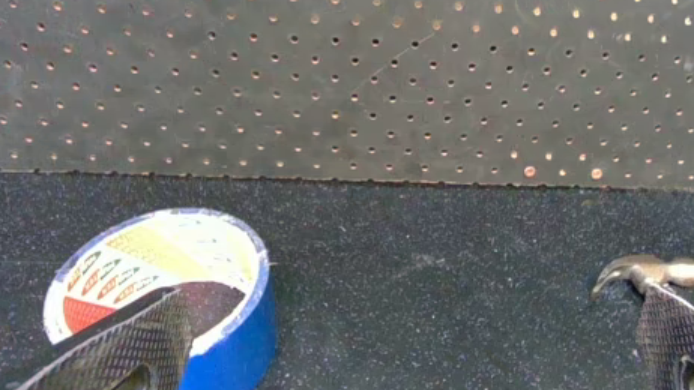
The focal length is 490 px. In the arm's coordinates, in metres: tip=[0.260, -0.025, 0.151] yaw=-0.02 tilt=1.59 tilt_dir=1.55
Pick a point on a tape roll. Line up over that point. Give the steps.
Tape roll: at (190, 249)
Going straight down, the gripper lands: below the image
Error right in the image ≈ -0.115 m
Error up in the image ≈ 0.105 m
Image right, in the arm's axes = (cos(yaw), sin(yaw)) = (cos(-0.02), sin(-0.02)) = (1.000, -0.020)
Image up, in the arm's axes = (-sin(yaw), cos(yaw)) = (0.020, 1.000)
Move = error right × image right + error up × image up = -0.115 × (1.000, -0.020) + 0.105 × (0.020, 1.000) = (-0.113, 0.107) m
Goal = tip + move = (0.260, -0.025) + (-0.113, 0.107) = (0.147, 0.082) m
Distance to move = √((-0.113)² + 0.107²) = 0.156 m
Lined up to begin with (within 0.02 m)? 0.156 ≥ 0.02, so no
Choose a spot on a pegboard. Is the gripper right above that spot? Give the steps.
Pegboard: at (470, 26)
Going straight down, the gripper lands: below the image
Error right in the image ≈ 0.020 m
Error up in the image ≈ 0.232 m
Image right, in the arm's axes = (cos(yaw), sin(yaw)) = (cos(-0.02), sin(-0.02)) = (1.000, -0.020)
Image up, in the arm's axes = (-sin(yaw), cos(yaw)) = (0.020, 1.000)
Move = error right × image right + error up × image up = 0.020 × (1.000, -0.020) + 0.232 × (0.020, 1.000) = (0.025, 0.232) m
Goal = tip + move = (0.260, -0.025) + (0.025, 0.232) = (0.285, 0.207) m
Distance to move = √(0.025² + 0.232²) = 0.233 m
Lined up (within 0.02 m)? 0.233 ≥ 0.02, so no
